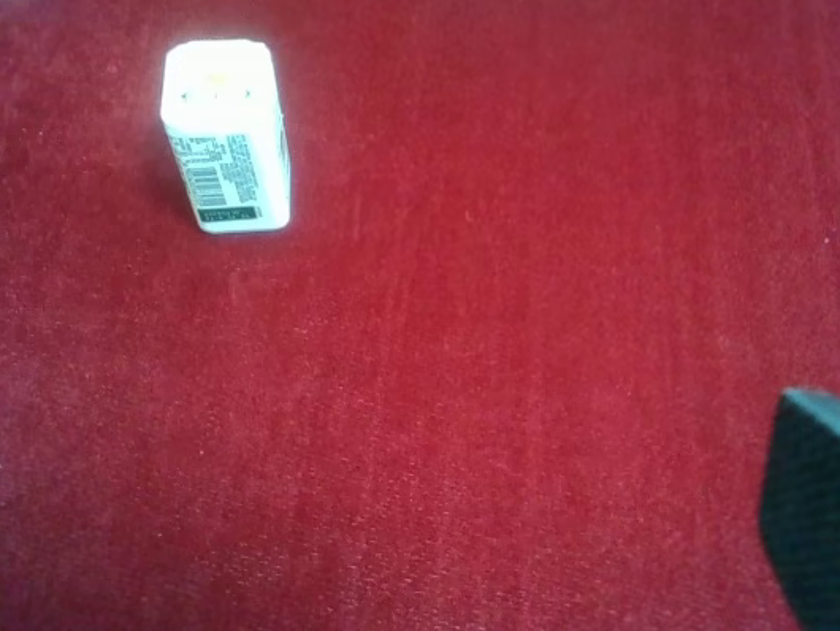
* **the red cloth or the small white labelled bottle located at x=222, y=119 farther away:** red cloth
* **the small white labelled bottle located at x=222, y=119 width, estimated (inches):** 1.8
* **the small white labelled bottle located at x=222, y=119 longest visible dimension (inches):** 3.4
